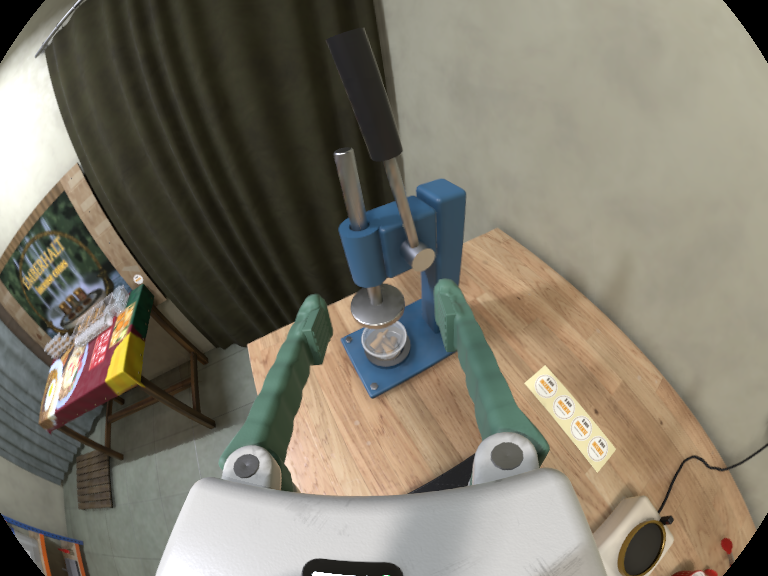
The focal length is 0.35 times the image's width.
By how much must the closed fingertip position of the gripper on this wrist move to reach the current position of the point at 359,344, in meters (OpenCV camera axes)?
(-0.038, 0.076, 0.248)

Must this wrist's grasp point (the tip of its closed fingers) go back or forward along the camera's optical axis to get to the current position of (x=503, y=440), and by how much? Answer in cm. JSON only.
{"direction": "back", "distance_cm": 11.4}

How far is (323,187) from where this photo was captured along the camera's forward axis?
906 millimetres

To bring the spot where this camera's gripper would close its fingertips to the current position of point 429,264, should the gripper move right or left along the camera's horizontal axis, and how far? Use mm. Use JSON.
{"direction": "right", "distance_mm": 46}

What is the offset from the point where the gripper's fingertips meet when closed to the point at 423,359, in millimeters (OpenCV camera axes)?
(61, 93, 215)

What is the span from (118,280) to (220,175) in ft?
2.980

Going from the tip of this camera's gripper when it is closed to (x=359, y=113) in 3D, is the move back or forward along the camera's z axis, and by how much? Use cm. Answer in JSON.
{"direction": "back", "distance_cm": 3.2}

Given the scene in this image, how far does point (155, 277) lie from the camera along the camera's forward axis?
1.066 meters

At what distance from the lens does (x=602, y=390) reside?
305 millimetres

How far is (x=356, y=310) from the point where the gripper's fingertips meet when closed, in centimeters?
15.1

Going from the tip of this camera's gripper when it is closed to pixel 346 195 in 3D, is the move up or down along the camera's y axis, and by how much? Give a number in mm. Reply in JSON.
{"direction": "up", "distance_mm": 93}

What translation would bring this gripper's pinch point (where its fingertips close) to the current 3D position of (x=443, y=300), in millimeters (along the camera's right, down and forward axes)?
(36, -8, -26)

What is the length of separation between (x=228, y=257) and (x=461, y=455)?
1.179 metres

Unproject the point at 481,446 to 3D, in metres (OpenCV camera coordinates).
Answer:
(0.027, 0.044, 0.062)

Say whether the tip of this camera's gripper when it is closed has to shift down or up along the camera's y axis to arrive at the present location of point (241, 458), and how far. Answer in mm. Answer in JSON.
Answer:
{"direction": "down", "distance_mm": 38}

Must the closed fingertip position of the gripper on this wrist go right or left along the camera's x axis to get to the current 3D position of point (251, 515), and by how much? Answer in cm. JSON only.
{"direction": "left", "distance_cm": 2.8}

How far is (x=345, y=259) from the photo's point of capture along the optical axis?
115.6cm

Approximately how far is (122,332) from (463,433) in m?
1.393

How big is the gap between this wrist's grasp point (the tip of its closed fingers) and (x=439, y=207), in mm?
132

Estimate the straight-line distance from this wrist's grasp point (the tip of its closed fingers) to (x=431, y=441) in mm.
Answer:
245
